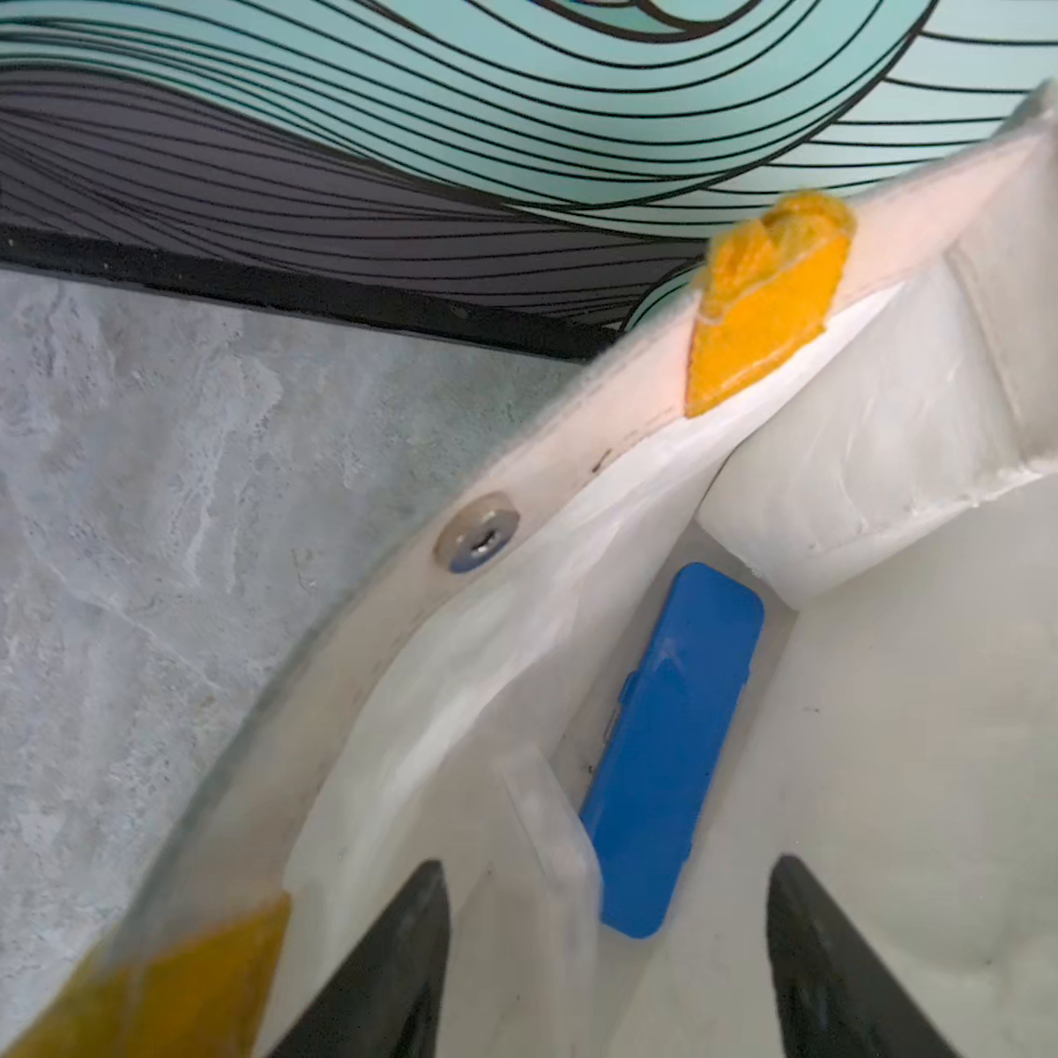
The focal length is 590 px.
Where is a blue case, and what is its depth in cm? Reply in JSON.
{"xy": [681, 692], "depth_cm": 28.5}
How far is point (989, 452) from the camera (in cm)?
14.7
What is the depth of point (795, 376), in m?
0.139
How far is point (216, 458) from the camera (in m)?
0.286
